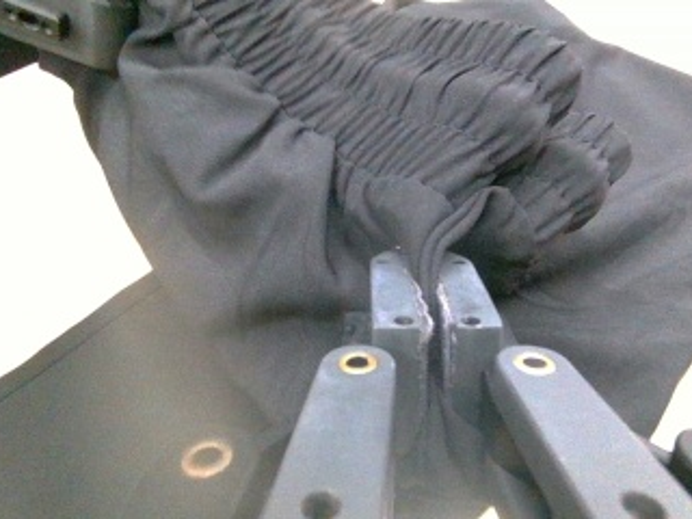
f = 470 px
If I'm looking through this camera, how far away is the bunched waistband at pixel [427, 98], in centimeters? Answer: 14.6 cm.
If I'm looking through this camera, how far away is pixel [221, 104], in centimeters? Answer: 16.3 cm.
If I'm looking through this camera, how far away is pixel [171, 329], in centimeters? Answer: 24.8 cm.
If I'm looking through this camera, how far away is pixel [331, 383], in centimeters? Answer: 6.6 cm.
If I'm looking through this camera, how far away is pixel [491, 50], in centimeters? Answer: 15.8 cm.
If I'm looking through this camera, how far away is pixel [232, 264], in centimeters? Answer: 15.0 cm.
